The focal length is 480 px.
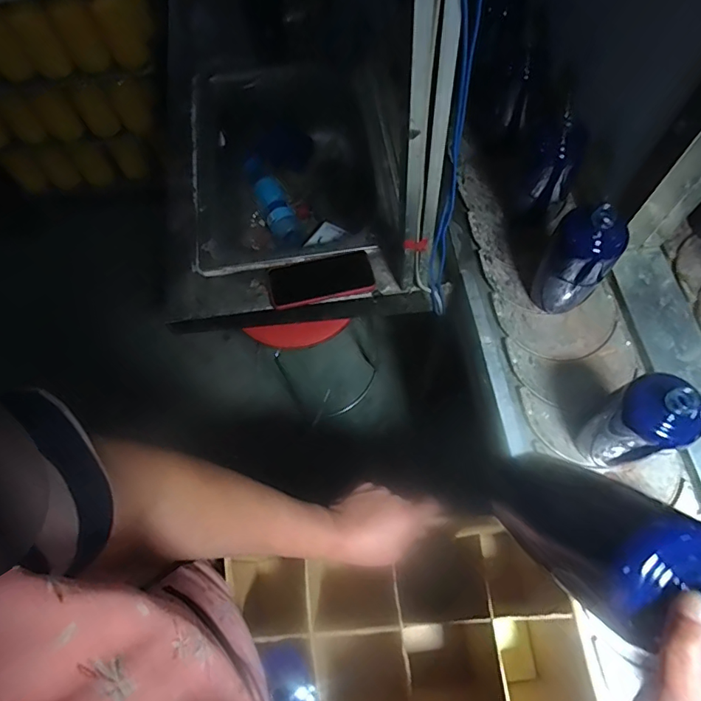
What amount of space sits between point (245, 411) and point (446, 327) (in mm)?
636

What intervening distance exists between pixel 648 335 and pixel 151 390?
4.180ft

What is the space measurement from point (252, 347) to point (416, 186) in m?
1.011

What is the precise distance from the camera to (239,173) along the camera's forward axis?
1.048 m

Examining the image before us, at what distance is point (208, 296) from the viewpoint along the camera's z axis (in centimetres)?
77.1

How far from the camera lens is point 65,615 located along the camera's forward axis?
0.594 ft

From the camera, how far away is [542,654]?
0.609m

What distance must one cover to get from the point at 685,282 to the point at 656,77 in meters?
0.293

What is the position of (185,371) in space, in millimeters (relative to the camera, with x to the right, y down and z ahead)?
(-497, 63, 1451)

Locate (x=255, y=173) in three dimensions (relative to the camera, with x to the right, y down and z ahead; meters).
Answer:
(-0.211, -0.396, 1.073)

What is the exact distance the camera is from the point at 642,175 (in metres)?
0.623

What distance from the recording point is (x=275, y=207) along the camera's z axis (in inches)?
37.48

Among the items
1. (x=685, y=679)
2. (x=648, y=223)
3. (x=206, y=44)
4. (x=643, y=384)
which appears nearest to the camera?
(x=685, y=679)

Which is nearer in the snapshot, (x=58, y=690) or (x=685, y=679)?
(x=58, y=690)

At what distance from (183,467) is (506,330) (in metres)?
0.515

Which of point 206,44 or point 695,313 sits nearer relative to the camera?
point 695,313

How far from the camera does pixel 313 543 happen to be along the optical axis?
447 millimetres

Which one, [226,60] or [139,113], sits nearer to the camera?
[226,60]

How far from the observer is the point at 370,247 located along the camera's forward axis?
81.6 cm

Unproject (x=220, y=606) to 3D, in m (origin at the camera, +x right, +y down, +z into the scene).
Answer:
(-0.115, 0.228, 0.429)

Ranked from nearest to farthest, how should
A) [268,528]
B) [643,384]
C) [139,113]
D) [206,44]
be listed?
[268,528] → [643,384] → [206,44] → [139,113]

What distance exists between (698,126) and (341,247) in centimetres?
49.5

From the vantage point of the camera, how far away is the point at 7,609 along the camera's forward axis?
0.162 metres
